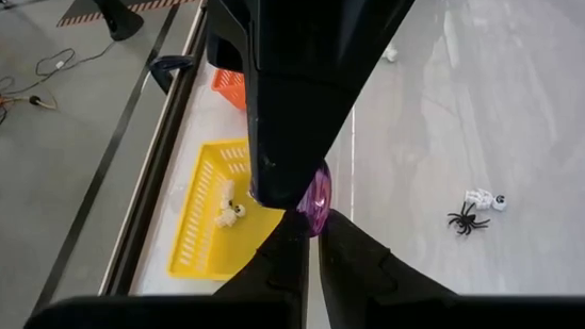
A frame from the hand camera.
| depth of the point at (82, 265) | 148 centimeters |
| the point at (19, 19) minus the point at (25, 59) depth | 45 centimeters |
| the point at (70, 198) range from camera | 173 centimeters |
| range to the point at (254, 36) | 9 centimeters |
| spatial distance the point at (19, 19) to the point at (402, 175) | 410 centimeters |
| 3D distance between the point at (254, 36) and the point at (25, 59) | 346 centimeters |
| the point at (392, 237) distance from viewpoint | 34 centimeters |
